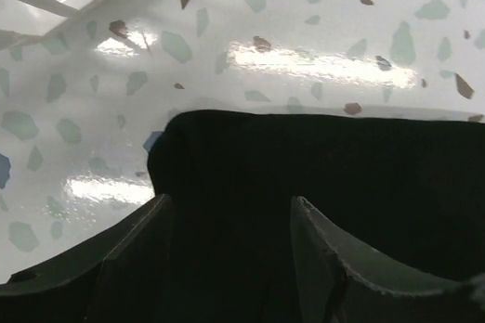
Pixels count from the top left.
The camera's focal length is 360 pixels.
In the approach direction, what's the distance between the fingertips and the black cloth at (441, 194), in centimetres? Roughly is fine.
4
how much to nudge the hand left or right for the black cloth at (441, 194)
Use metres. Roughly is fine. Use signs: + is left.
-0.12
